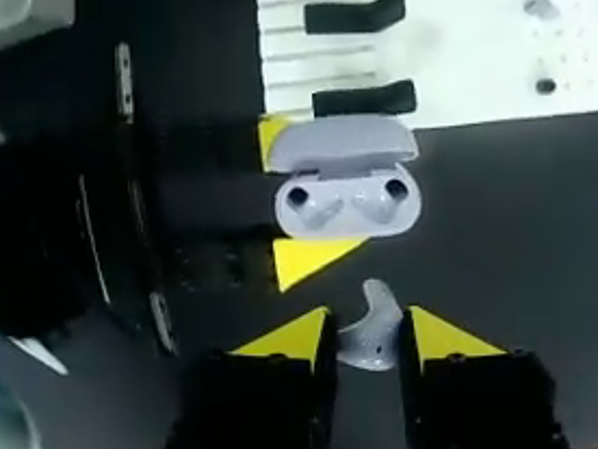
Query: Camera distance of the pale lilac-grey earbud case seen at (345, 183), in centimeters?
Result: 15.0 cm.
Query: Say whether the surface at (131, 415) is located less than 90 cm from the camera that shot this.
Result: Yes.
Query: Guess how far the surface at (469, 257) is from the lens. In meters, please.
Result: 0.318 m.
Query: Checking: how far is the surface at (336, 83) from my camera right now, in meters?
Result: 0.302 m.
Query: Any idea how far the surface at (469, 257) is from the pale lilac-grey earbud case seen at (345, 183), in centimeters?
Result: 20.3 cm.
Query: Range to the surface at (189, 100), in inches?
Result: 12.9 in.
